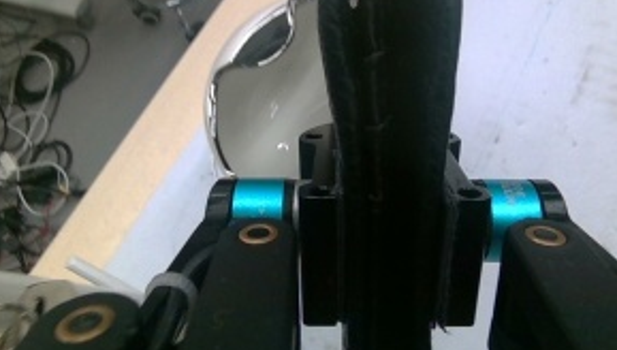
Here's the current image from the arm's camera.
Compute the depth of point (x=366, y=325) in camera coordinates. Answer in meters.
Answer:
0.090 m
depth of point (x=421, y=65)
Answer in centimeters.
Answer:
7.4 cm
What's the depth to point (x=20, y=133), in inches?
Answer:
52.3 in
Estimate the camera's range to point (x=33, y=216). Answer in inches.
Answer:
48.1 in
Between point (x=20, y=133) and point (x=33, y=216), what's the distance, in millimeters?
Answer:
265 mm
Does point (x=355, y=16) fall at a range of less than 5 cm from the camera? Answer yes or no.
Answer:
no
